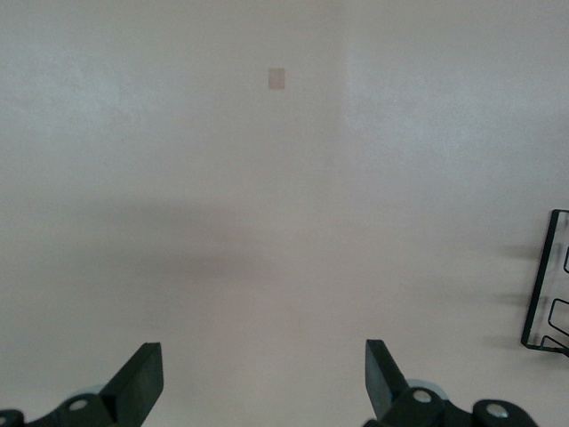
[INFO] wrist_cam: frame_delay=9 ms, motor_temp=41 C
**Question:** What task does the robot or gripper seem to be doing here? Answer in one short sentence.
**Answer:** The gripper is open and holding nothing, so the exact task isn't clear.

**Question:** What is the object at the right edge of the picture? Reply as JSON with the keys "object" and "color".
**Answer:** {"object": "wire rack or frame", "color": "black"}

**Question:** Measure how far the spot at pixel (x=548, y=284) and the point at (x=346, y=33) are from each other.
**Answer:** My estimate is 49.6 centimeters.

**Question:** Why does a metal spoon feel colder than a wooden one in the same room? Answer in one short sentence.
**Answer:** Metal conducts heat away from your hand faster than wood does.

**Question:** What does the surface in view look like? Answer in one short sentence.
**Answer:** It is a plain, pale, smooth surface with soft shadows and faint reflections.

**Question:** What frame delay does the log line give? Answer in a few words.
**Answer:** 9 ms

